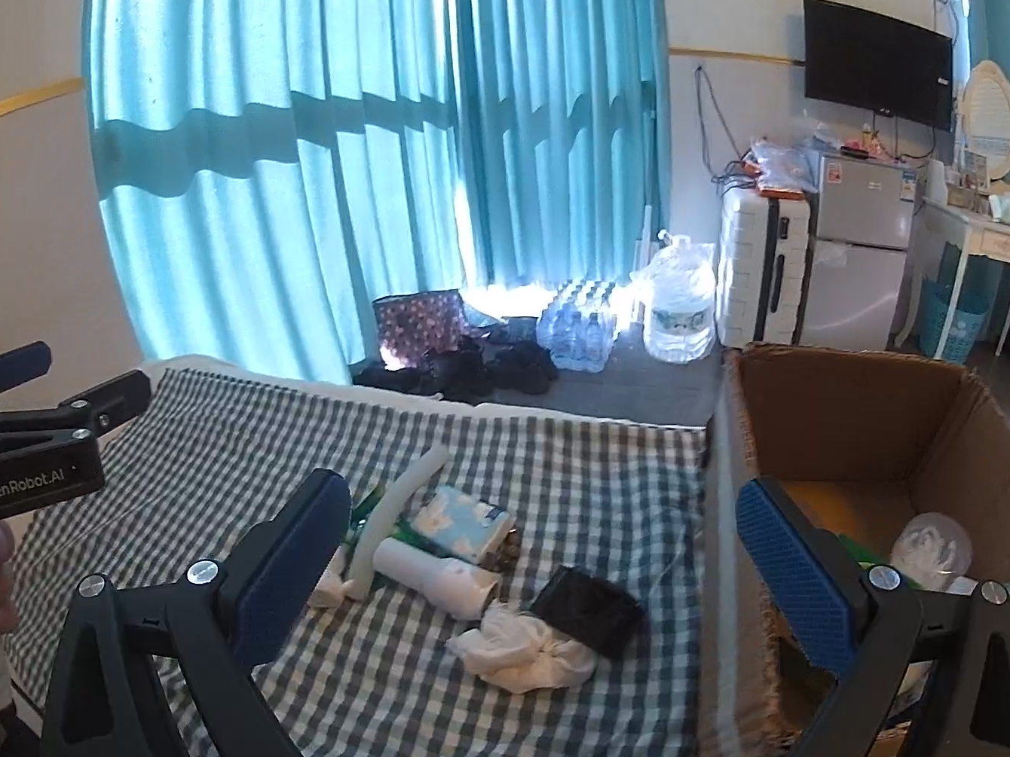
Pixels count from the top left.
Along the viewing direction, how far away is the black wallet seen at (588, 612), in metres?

0.276 metres

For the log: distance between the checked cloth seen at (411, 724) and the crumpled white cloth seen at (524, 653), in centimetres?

10.6 centimetres

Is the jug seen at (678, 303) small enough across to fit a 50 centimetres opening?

Yes

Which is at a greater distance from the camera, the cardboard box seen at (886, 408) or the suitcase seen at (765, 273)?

The suitcase

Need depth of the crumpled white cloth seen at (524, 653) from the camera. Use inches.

9.4 inches

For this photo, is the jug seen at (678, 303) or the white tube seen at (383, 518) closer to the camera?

The white tube

